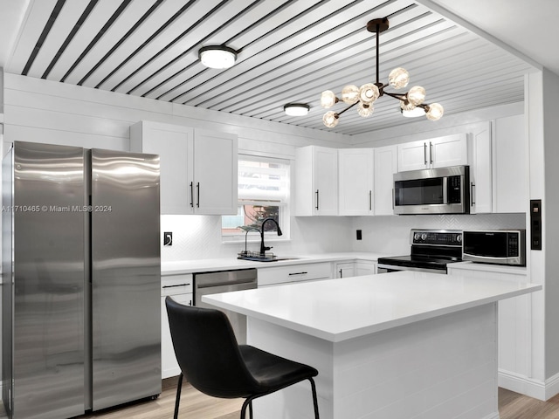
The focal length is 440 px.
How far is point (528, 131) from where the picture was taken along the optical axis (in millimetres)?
3252

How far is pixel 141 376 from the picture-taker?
10.3 ft

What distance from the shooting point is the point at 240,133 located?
4.70 meters

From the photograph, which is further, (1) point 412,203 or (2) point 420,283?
(1) point 412,203

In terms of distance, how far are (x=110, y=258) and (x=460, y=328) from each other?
224 cm

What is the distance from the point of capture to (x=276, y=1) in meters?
2.26

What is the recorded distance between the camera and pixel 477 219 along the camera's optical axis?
14.5 ft

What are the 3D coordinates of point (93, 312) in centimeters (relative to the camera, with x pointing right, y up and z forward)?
(-122, -68, 292)

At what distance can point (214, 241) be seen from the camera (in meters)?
4.45

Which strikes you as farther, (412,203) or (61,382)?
(412,203)

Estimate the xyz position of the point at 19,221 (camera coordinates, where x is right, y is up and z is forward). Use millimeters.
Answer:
(-1569, -71, 2676)

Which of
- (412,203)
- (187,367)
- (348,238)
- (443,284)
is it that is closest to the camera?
(187,367)

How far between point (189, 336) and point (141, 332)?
1.51 m

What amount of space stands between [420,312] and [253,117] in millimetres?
3350

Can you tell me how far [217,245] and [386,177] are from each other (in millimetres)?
1976

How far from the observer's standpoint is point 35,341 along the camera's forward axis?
8.90 ft

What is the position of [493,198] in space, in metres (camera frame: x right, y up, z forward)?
(1.88, 0.10, 3.91)

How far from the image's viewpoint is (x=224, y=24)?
2.52m

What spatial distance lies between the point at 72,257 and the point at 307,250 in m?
2.95

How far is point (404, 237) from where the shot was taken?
16.8 ft

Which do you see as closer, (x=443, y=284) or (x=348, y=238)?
(x=443, y=284)

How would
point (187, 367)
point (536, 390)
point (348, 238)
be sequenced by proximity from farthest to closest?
point (348, 238) > point (536, 390) > point (187, 367)

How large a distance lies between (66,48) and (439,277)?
2.90 m
